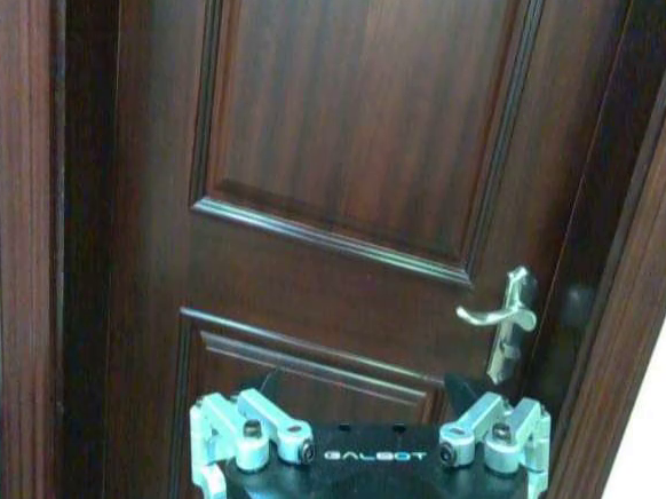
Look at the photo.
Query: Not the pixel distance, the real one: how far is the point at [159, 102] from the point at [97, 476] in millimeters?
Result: approx. 501 millimeters
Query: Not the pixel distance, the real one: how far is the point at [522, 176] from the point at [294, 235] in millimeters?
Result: approx. 348 millimeters
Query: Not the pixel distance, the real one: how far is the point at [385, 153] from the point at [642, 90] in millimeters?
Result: approx. 329 millimeters
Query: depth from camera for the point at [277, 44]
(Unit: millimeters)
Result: approx. 541 millimeters
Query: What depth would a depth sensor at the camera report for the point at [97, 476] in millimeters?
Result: approx. 664 millimeters
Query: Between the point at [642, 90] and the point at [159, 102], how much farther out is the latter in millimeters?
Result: approx. 103 millimeters
